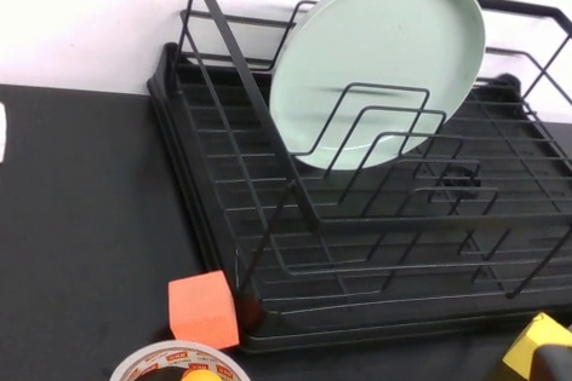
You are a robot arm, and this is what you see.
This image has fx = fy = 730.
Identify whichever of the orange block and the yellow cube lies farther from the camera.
the yellow cube
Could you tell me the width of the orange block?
around 4.3 cm
